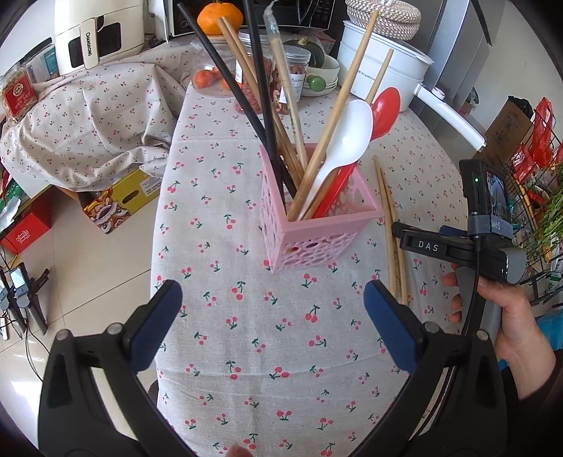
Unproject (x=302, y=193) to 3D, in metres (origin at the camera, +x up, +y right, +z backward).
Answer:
(0.022, 0.024, -0.170)

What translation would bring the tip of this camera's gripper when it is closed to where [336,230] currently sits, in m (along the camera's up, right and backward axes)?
(0.028, 0.046, -0.017)

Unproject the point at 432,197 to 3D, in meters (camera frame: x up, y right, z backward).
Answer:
(0.040, 0.278, -0.298)

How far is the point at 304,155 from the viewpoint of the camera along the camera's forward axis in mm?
161

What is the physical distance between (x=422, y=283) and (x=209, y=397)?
0.27 m

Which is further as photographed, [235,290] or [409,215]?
[409,215]

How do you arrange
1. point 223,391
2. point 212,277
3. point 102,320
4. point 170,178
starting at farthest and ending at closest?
point 102,320
point 170,178
point 212,277
point 223,391

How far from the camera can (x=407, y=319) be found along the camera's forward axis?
0.225ft

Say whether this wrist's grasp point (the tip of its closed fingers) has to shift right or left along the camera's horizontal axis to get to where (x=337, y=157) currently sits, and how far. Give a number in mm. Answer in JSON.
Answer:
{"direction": "right", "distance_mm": 50}

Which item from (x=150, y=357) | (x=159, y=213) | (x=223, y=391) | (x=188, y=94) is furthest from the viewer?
(x=188, y=94)

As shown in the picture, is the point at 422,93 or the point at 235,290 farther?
the point at 422,93

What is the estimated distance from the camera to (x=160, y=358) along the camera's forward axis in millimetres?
152

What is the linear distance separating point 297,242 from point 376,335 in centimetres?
14.1

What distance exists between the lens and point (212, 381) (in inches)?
5.87

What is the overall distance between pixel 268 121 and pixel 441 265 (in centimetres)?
29.1

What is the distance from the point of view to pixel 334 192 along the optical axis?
0.560 ft

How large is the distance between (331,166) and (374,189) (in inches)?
6.43

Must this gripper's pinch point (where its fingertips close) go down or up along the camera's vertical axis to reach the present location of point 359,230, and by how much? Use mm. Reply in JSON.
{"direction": "up", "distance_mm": 28}

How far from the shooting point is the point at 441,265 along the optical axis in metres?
0.23

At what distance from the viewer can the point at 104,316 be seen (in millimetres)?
408

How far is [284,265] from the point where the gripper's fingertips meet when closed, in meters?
0.07

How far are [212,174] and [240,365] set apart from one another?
0.22m

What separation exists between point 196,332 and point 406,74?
0.56m

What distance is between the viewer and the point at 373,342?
17.9cm

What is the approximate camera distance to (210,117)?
0.33m

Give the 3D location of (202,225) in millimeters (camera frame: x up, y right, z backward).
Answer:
(-5, -77, -230)

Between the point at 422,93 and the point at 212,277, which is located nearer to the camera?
the point at 212,277
